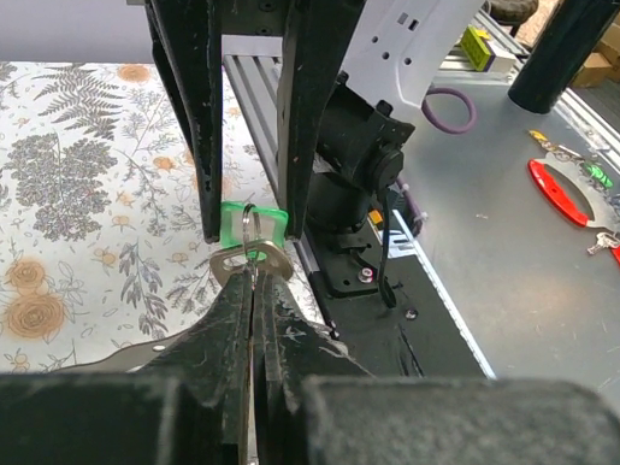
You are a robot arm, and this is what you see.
### Tell me the distance between the camera and the spot at <526, 296>.
Roughly 539 mm

### Find the distance between the spot at <591, 186> and the spot at <391, 353>.
Roughly 428 mm

### Tell me the distance between the camera and the spot at <591, 186>.
Roughly 708 mm

### What's the z-distance of the spot at <561, 39> from the camera?
Roughly 741 mm

### how far away is the spot at <84, 158> from the camera in this shot
Roughly 516 mm

### So how far away from us is the spot at <365, 365> in this picture?
Roughly 437 mm

### I want to know how far the spot at <326, 202> is from the camera.
Roughly 500 mm

